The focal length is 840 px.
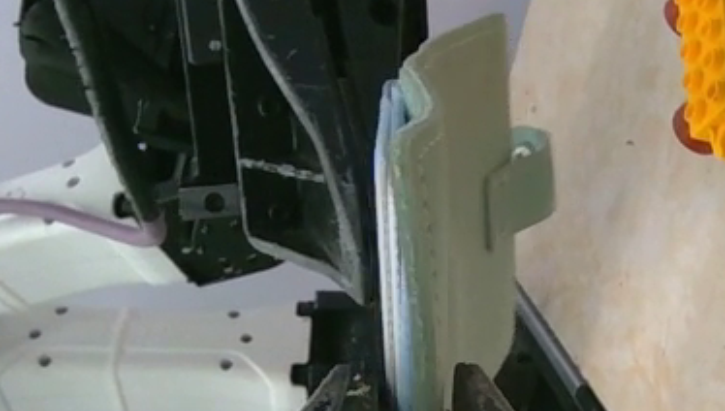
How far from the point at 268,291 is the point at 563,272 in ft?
1.20

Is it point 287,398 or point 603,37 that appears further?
point 603,37

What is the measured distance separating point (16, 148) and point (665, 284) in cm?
57.5

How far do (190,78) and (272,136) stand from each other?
0.03 meters

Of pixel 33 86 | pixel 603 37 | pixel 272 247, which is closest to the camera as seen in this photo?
pixel 272 247

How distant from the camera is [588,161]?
1.727 feet

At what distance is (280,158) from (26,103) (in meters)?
0.57

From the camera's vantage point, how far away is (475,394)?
12.2 centimetres

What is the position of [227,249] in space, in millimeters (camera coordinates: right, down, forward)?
(-58, 20, 372)

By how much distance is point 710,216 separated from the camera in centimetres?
37.9

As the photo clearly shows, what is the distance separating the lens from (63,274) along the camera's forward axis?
0.41 meters

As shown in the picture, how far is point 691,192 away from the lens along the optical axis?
39.7 cm

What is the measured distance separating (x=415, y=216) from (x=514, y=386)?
42.7 centimetres

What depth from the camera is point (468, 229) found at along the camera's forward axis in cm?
16.0

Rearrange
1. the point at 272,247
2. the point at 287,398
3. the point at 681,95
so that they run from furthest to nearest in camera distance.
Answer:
the point at 287,398
the point at 681,95
the point at 272,247

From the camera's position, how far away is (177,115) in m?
0.33

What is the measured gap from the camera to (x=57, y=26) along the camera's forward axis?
0.30 meters

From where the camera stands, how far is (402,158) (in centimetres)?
13.0

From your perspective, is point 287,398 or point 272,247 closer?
point 272,247

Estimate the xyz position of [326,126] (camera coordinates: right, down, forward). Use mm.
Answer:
(-8, -18, 199)

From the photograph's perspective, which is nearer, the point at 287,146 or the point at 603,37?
the point at 287,146

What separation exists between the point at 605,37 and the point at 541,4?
0.15m

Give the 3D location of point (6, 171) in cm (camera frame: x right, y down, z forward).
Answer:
(-30.8, -2.8, 76.0)
